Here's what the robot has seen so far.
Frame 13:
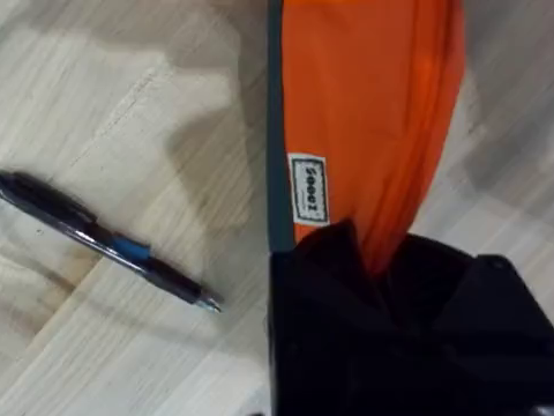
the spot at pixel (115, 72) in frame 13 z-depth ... 21.5cm
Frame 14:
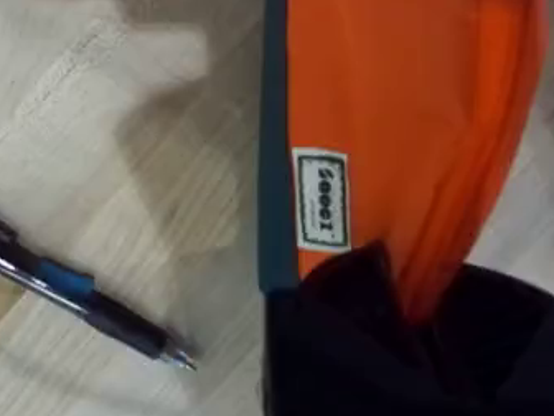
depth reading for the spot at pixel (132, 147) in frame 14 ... 23.2cm
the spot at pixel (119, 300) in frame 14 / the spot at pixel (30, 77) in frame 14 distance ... 9.4cm
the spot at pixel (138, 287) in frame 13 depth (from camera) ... 24.8cm
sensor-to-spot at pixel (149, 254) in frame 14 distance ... 24.4cm
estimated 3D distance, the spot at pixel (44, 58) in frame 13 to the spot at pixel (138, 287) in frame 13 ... 13.3cm
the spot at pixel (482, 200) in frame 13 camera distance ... 28.2cm
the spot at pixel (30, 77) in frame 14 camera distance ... 21.9cm
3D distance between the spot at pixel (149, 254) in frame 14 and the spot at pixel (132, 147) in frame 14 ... 4.4cm
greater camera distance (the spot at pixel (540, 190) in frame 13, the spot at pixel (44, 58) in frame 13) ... The spot at pixel (540, 190) in frame 13
